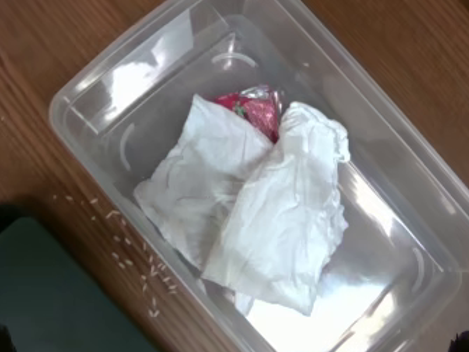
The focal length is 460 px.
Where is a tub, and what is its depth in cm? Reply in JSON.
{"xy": [457, 239], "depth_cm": 36.5}
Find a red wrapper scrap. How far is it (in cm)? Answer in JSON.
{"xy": [251, 105], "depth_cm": 38.7}
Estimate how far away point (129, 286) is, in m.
0.387
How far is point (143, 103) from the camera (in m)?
0.396
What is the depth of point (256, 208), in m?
0.341
